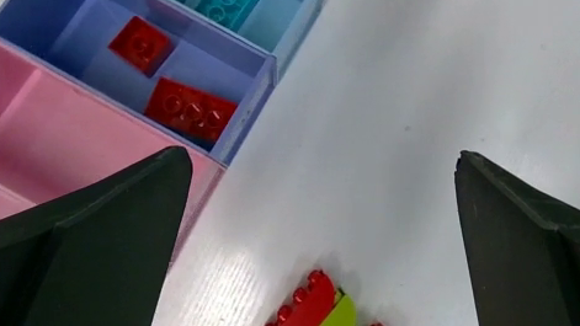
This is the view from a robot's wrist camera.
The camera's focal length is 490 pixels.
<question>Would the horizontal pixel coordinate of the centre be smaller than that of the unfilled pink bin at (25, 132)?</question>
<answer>no</answer>
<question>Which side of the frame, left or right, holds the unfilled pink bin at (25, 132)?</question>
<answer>left</answer>
